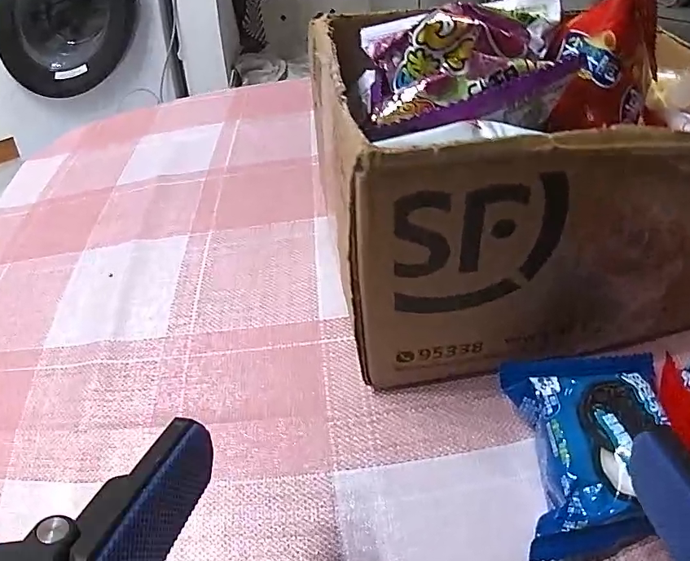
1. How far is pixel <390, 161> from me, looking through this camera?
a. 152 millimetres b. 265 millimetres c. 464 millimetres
a. 152 millimetres
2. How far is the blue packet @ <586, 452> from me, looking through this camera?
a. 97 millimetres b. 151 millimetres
b. 151 millimetres
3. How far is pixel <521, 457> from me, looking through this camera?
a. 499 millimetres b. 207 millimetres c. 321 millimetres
b. 207 millimetres
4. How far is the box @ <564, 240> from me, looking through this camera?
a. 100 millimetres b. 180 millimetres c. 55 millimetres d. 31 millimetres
b. 180 millimetres
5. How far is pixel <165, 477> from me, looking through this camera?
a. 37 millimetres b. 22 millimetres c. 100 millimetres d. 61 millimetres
c. 100 millimetres
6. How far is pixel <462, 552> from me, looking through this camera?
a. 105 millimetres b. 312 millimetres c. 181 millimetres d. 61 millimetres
c. 181 millimetres
